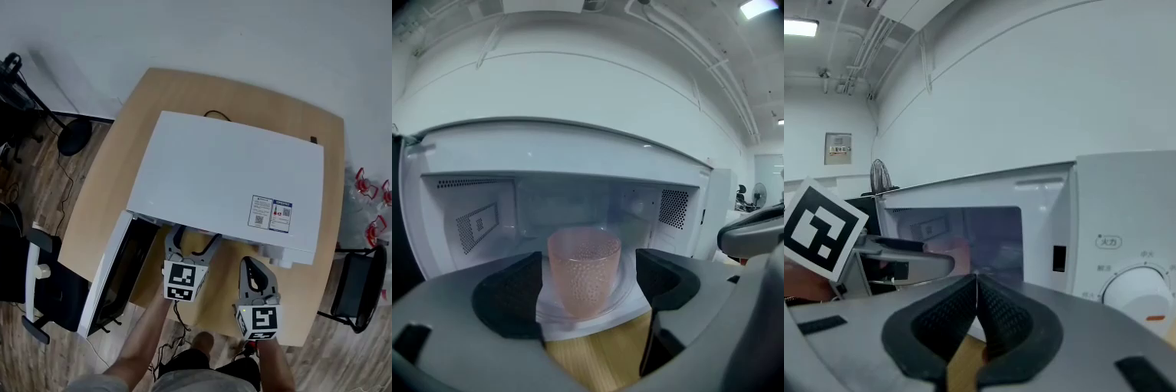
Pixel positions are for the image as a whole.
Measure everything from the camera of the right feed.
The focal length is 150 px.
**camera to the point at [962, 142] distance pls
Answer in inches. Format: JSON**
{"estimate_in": 42}

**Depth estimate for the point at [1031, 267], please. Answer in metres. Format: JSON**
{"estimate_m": 0.12}

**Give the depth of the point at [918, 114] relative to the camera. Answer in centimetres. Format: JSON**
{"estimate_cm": 140}

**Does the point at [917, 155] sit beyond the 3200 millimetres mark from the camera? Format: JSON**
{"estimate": false}

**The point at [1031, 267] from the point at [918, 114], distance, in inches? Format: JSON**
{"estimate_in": 68}

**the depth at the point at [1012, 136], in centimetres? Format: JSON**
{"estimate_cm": 84}

